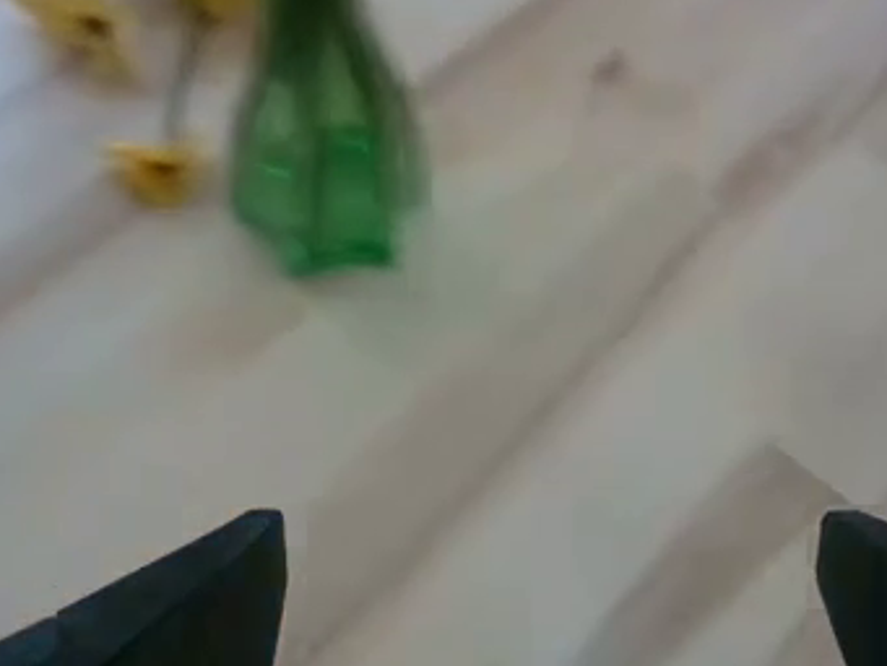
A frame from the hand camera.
**Question:** Advance the TCP 9 cm along its approach direction: would it remain short of the green vase at <323, 141>?
**Answer:** yes

**Question:** In the wrist view, how should the gripper be shifted to sit in line with the green vase at <323, 141>? Answer in a sentence.
**Answer:** 5.5 cm to the left and 4.2 cm up should do it.

